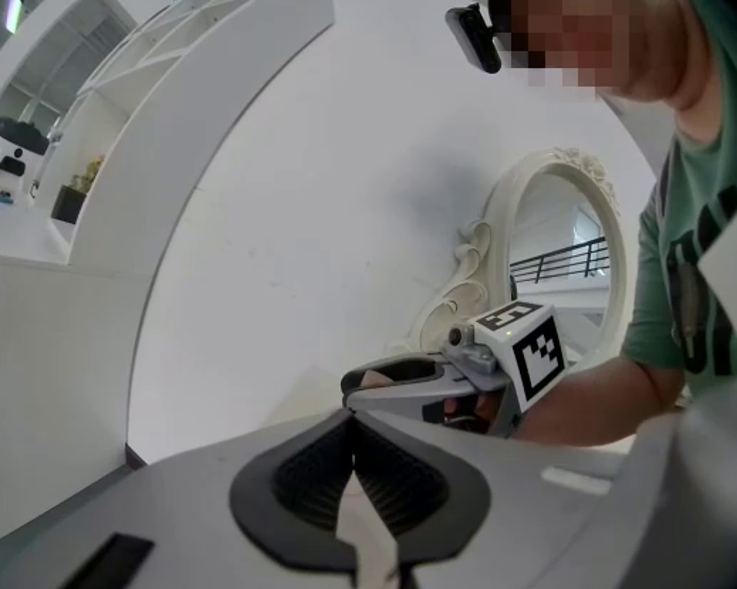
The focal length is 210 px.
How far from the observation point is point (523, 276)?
0.453m

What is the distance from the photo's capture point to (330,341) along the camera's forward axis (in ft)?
1.422

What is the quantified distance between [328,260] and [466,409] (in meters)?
0.373

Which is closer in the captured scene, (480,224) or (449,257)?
(480,224)

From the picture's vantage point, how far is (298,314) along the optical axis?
43.5 centimetres

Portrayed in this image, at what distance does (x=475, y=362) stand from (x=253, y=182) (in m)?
0.573

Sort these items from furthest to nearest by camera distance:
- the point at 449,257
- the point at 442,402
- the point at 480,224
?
the point at 449,257
the point at 480,224
the point at 442,402

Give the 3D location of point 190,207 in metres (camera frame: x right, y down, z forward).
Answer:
(-0.468, -0.242, 0.444)

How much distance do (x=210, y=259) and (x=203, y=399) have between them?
0.360m

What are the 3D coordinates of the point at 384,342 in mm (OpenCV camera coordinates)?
(33, 100, 437)

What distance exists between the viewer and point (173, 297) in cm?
42.9

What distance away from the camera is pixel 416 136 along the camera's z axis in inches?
18.46

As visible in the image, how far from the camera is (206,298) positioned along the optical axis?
43.1 cm

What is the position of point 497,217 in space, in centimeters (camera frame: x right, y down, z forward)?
(27.4, -16.2, 41.4)

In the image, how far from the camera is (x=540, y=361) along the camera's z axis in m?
0.136

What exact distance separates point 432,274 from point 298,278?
0.283m

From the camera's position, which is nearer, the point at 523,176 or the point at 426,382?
the point at 426,382

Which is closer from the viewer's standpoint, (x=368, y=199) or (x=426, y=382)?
(x=426, y=382)

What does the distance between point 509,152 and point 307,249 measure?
23.03 inches

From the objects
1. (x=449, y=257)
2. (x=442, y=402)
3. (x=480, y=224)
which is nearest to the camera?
(x=442, y=402)

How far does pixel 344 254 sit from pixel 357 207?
11.0cm

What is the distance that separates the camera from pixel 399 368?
20.6 cm

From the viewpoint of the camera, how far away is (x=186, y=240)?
439mm
